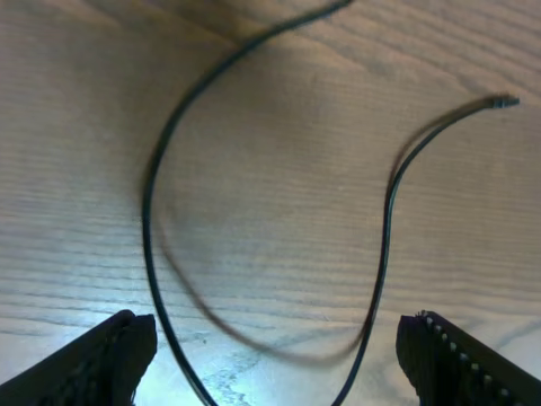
### How much distance separates the camera from point (395,199) in centimeters? No need to be exact. Don't use digits.
twenty-seven centimetres

### How far into the scene is point (51,52), counting from the camera in centimeters? No need to be exact. Don't use digits.
twenty-one centimetres

### I'm trying to tell which is farther from the camera, point (106,219) or point (389,369).
point (389,369)

### Can you tell if point (5,220) is more than 30 centimetres away from the camera? Write 1 for yes and 0 for no.
0

